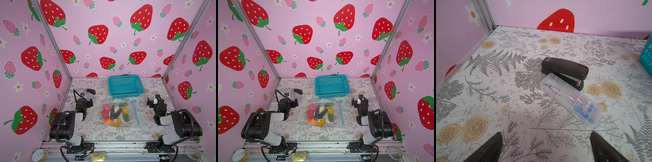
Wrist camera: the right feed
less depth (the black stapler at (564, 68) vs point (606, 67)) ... the black stapler at (564, 68)
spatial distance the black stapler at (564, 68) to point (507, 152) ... 17 cm
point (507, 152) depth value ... 14 cm
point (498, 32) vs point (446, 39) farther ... point (498, 32)
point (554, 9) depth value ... 35 cm
